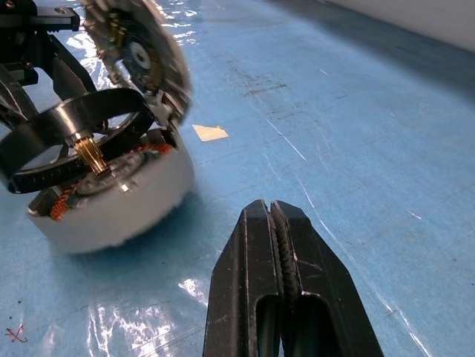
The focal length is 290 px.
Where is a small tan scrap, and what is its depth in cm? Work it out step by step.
Position in the image: (210, 132)
Edge pixels: (197, 133), (227, 133)
Size in pixels = 227 - 197 = 30 px
True size ~ 2.8 cm
Distance from the camera = focal length * true size / size in pixels = 290 * 2.8 / 30 = 27.1 cm
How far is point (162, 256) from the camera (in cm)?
18.1
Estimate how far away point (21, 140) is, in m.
0.12
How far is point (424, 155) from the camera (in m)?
0.26
